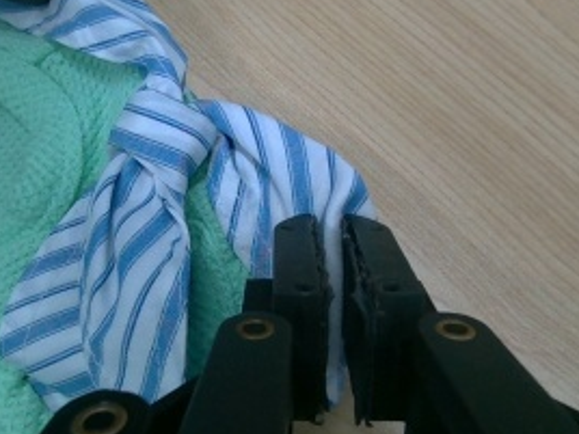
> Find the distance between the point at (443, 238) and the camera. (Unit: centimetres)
12.4
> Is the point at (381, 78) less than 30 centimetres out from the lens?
Yes.
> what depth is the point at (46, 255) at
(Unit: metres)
0.100
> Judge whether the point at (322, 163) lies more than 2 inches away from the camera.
Yes.
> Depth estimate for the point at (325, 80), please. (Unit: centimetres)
14.1
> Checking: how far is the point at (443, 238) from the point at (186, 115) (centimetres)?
7.2
